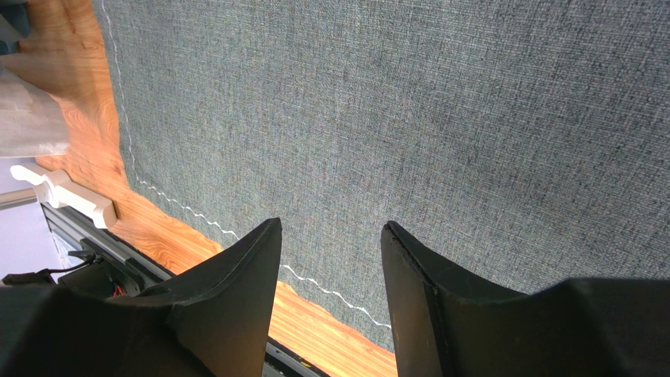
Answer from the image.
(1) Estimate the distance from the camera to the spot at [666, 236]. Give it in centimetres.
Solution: Roughly 12.7cm from the viewpoint.
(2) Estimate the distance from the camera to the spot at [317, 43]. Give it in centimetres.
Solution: Roughly 18.9cm from the viewpoint.
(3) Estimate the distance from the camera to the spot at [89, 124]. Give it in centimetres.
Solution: Roughly 42.0cm from the viewpoint.
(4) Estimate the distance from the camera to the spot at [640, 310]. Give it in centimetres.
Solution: Roughly 3.2cm from the viewpoint.
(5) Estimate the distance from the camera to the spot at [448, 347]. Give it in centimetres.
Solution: Roughly 6.2cm from the viewpoint.
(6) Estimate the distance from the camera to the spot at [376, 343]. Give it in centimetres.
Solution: Roughly 23.9cm from the viewpoint.
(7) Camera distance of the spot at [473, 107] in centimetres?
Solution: I'd say 15.2cm.
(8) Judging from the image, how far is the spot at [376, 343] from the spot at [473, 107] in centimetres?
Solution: My estimate is 17.4cm.
